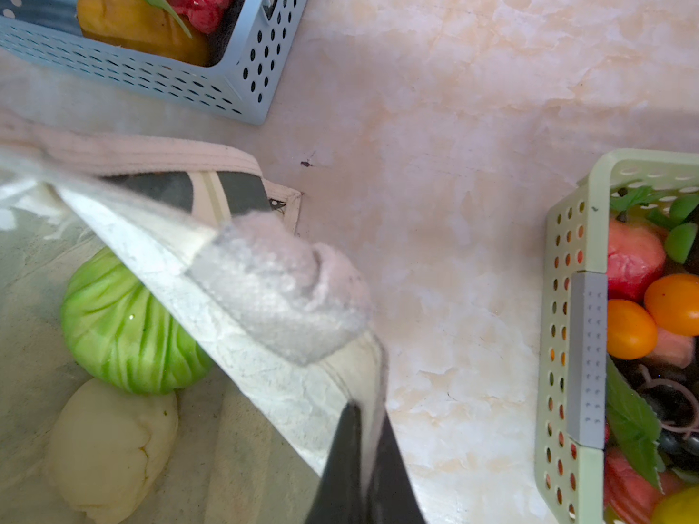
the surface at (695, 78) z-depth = 23.8 cm.
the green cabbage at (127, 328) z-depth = 18.9 cm.
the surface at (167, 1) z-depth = 23.2 cm.
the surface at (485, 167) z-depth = 25.4 cm.
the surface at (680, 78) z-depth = 24.0 cm.
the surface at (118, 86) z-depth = 30.0 cm.
